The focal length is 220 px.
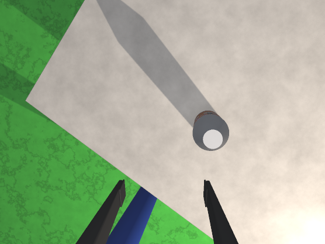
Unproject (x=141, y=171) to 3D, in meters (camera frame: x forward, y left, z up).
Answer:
(0.549, 0.052, -0.125)

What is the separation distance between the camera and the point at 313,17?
44.5 cm

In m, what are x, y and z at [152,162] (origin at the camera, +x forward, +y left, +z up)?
(0.541, 0.024, -0.103)

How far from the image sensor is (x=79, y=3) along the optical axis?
4.015 feet

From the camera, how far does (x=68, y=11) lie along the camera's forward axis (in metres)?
1.24

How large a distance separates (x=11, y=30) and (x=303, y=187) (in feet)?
5.18

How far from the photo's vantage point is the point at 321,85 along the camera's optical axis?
0.46 metres

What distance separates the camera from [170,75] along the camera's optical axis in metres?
0.51

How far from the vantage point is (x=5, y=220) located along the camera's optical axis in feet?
4.80

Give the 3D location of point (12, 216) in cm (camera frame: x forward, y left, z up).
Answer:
(145.2, 94.9, -60.4)

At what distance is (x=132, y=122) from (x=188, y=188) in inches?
8.50

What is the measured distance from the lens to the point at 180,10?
49.0 cm

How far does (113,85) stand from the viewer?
535 mm

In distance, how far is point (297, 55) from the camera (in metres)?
0.46
